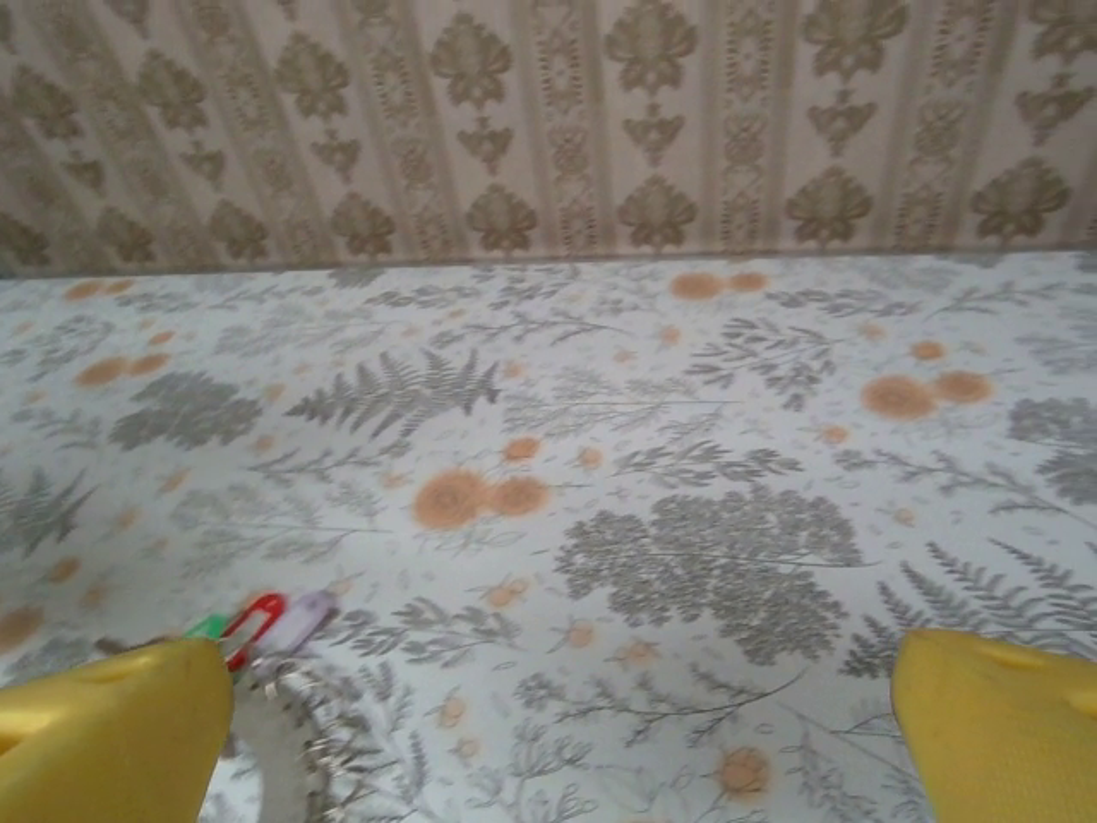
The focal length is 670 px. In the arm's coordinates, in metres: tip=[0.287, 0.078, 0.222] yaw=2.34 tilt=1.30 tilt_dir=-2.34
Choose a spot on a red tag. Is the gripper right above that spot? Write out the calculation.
Red tag: pixel (256, 618)
Spot straight below the gripper: below the picture
Gap right in the picture: about -0.193 m
Gap up in the picture: about 0.155 m
Picture right, in the arm's axes = (cos(yaw), sin(yaw)) = (cos(2.34), sin(2.34)) = (-0.696, 0.718)
Picture up, in the arm's axes = (-sin(yaw), cos(yaw)) = (-0.718, -0.696)
Move = gap right * picture right + gap up * picture up = -0.193 * (-0.696, 0.718) + 0.155 * (-0.718, -0.696) = (0.023, -0.246) m
Target = tip + move = (0.287, 0.078) + (0.023, -0.246) = (0.310, -0.168) m
Distance to move = sqrt(0.023^2 + (-0.246)^2) = 0.247 m
Lined up (within 0.02 m)? 0.247 >= 0.02, so no
